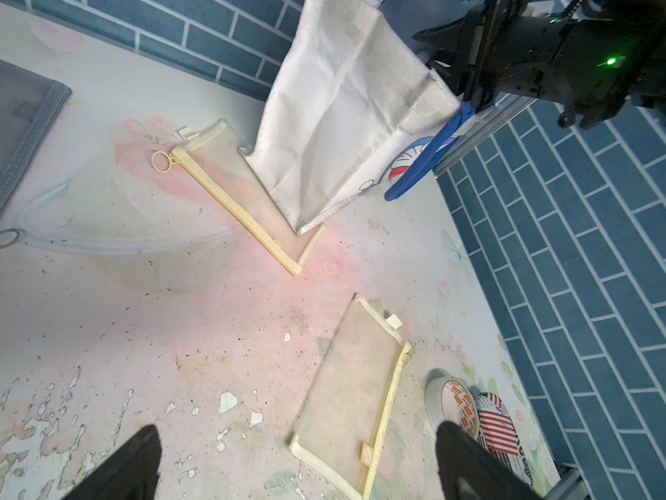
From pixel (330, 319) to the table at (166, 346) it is 21 cm.
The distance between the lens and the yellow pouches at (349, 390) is 37 cm.
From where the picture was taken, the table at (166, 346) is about 26 cm away.
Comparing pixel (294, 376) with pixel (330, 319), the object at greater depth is pixel (330, 319).
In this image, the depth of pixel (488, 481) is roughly 7 cm.
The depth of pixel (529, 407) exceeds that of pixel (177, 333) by 36 cm.
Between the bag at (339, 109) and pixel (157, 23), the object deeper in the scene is pixel (157, 23).
